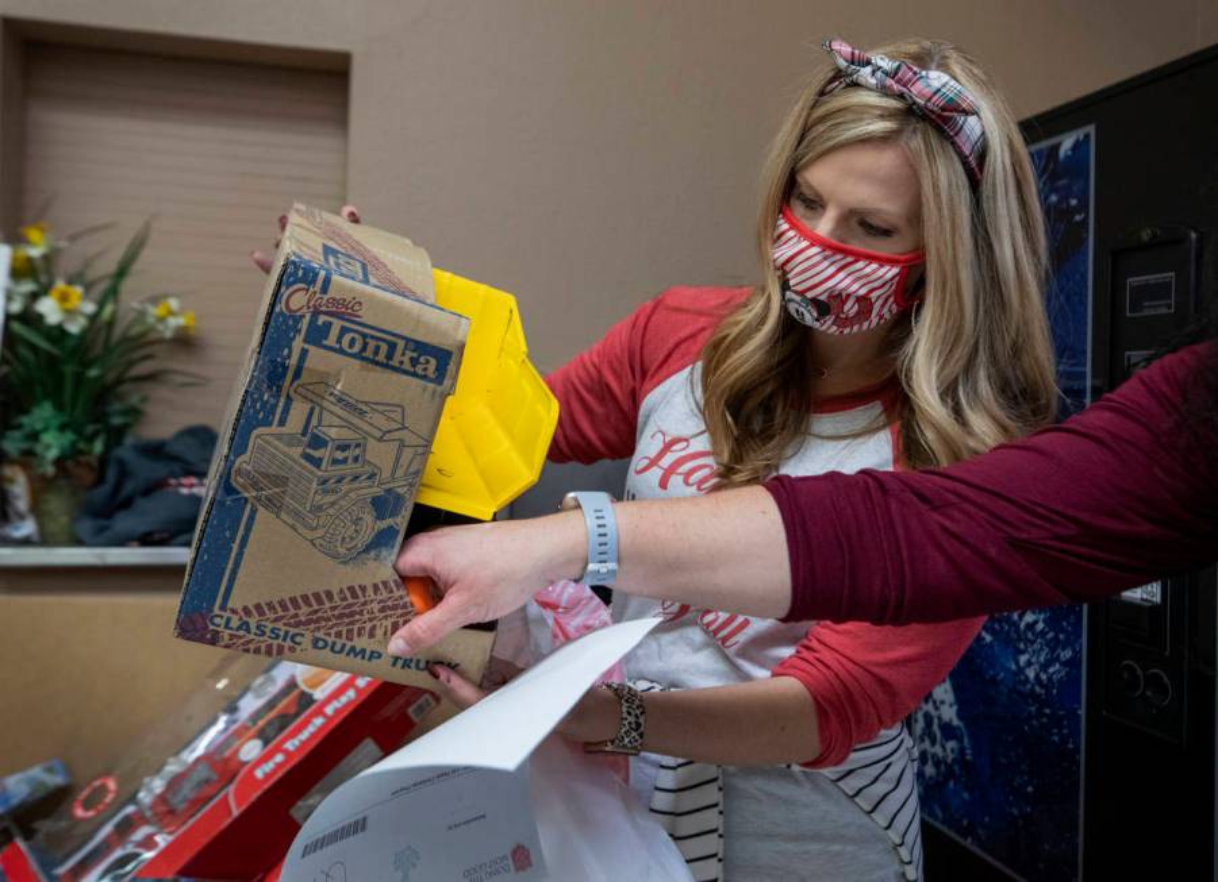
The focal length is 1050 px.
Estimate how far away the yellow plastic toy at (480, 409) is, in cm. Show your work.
Endpoints: (498, 288), (482, 521)
Physical span: about 19.3 cm
Apparent span = sqrt((498 - 482)^2 + (521 - 288)^2) = 234 px
Depth = focal length * physical span / apparent span = 1050 * 19.3 / 234 = 86.6 cm
